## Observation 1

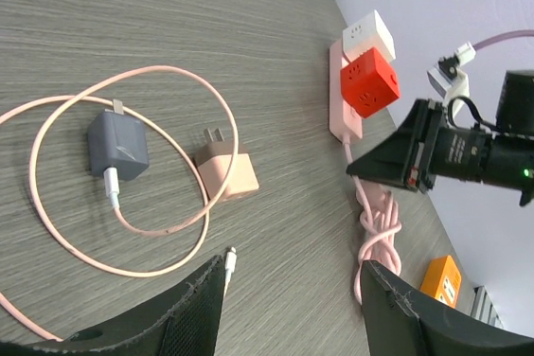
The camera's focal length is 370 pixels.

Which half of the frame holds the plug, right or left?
right
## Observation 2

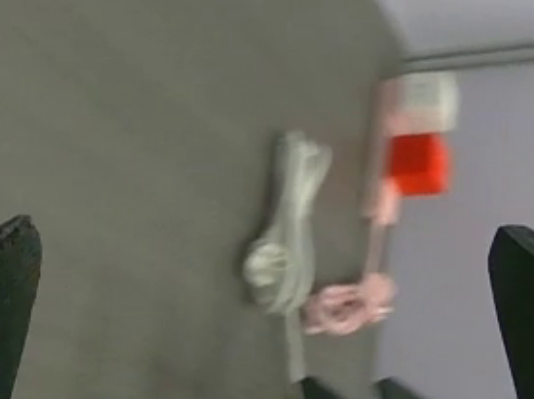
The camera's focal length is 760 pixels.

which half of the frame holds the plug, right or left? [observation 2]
right
